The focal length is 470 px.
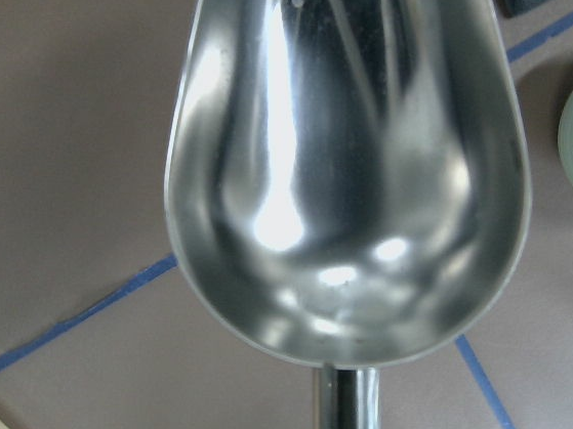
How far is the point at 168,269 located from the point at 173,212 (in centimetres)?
20.3

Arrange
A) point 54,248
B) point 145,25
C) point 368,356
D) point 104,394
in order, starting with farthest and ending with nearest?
1. point 104,394
2. point 54,248
3. point 145,25
4. point 368,356

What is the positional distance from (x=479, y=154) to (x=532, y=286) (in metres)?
0.28

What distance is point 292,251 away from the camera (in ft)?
0.53

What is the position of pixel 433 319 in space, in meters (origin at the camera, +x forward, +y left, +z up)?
(0.146, -0.045, -0.033)

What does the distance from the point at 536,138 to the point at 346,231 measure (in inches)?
11.01

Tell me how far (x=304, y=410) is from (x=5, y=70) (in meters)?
0.34

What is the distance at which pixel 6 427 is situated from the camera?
1.196 feet

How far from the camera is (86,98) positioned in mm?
329

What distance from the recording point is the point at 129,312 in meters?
0.36

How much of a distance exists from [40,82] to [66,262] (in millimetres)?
127

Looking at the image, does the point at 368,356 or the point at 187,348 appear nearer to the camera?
the point at 368,356

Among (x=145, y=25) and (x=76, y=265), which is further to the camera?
(x=76, y=265)

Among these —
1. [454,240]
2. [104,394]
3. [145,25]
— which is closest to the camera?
[454,240]

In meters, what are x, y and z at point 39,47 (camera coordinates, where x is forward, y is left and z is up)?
(0.319, 0.165, 0.111)

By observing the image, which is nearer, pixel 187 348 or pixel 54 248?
pixel 54 248

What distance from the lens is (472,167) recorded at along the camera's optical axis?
0.17 metres

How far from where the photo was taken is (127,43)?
32.5 cm

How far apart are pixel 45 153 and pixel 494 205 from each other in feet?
0.97

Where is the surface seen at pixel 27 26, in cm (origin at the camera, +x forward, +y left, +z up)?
(31.6, 17.1, 12.5)

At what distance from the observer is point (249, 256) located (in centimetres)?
16.2

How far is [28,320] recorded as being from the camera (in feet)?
1.16

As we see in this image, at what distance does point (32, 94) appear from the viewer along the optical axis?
1.066 ft
